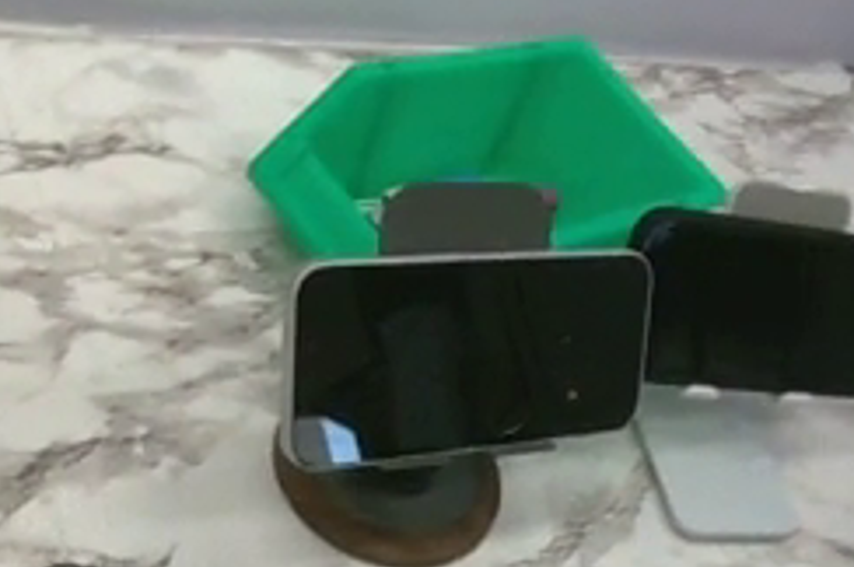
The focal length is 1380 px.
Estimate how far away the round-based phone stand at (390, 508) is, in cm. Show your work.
True size ≈ 8.6 cm
Opposite edges: (283, 499), (496, 517)
Apparent size = √((496 − 283)² + (517 − 499)²) = 214 px
Distance from the camera = focal length × true size ÷ apparent size = 1380 × 8.6 ÷ 214 = 55.5 cm
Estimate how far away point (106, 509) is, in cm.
48.8
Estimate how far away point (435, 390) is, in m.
0.480
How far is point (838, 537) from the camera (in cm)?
64.4
